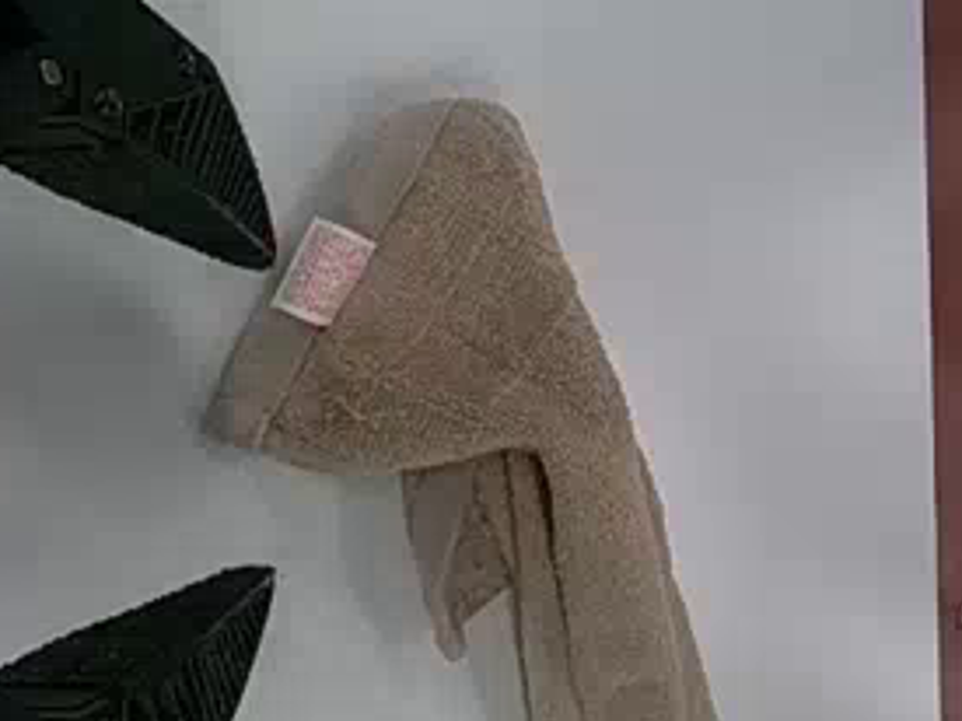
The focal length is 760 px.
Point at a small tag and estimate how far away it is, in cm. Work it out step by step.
Pixel: (330, 257)
Endpoints: (303, 316), (347, 229)
Span in the image = √((347 − 303)² + (316 − 229)²) = 97 px
True span ≈ 2.8 cm
Distance = focal length × true span ÷ span in the image = 760 × 2.8 ÷ 97 = 21.9 cm
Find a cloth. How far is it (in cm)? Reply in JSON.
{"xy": [369, 386], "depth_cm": 22.2}
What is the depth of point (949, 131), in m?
2.435
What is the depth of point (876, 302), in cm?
46.4
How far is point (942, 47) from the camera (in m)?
2.318
